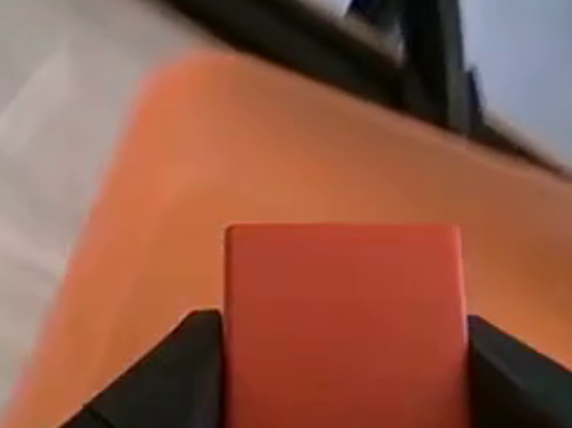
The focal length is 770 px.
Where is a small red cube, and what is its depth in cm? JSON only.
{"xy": [342, 349], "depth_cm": 9.3}
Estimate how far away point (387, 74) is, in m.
0.265
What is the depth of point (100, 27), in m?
0.270
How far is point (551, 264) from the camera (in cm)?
22.9
